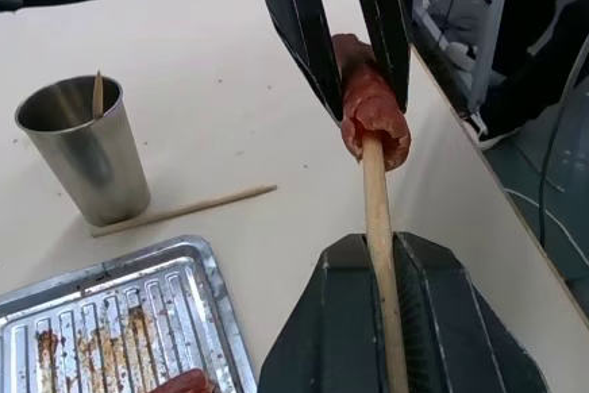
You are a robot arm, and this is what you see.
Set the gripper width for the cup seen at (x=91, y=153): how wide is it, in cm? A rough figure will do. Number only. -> 5
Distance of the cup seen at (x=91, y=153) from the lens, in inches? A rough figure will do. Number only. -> 12
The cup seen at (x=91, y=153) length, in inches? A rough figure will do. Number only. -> 4
